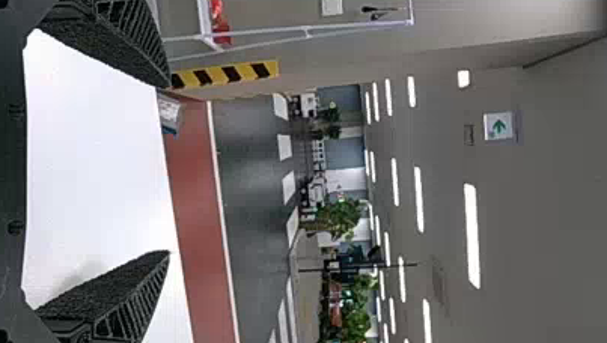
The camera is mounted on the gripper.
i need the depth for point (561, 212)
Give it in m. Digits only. 2.409
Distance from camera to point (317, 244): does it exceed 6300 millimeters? Yes
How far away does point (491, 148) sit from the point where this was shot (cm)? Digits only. 334.4
